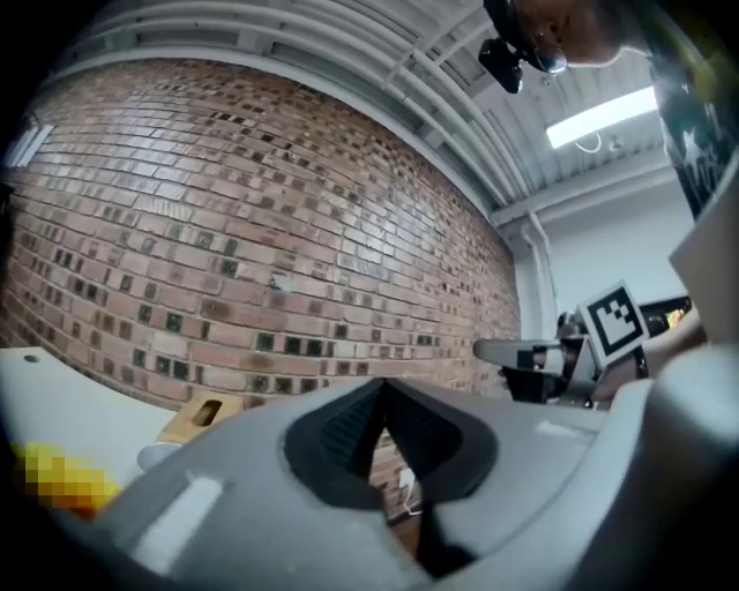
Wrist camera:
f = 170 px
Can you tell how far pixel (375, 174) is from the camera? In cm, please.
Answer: It's roughly 74.9 cm from the lens.
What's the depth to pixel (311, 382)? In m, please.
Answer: It's roughly 0.452 m from the lens.
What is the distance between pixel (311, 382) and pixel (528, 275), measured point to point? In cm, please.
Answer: About 261.1 cm apart.
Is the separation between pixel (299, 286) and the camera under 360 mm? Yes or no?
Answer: no
